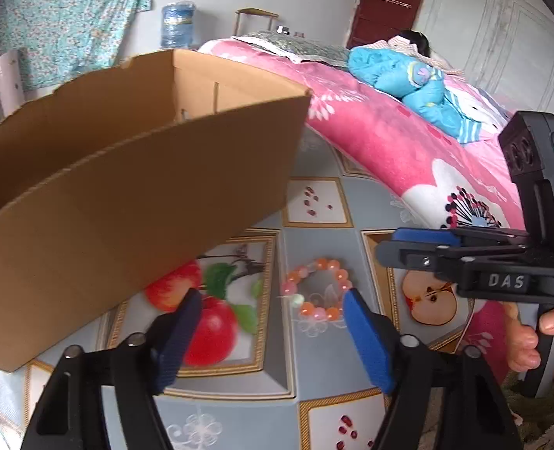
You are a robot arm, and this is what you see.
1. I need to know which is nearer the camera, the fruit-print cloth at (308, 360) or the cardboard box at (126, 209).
For the fruit-print cloth at (308, 360) versus the cardboard box at (126, 209), closer to the camera is the cardboard box.
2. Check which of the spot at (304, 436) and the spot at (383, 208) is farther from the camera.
Given the spot at (304, 436) and the spot at (383, 208), the farther one from the lens is the spot at (383, 208).
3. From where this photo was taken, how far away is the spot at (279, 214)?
Relative to the camera, the spot at (279, 214) sits at a depth of 8.5 inches.
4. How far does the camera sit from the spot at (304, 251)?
The distance from the camera to the spot at (304, 251) is 7.7 inches.
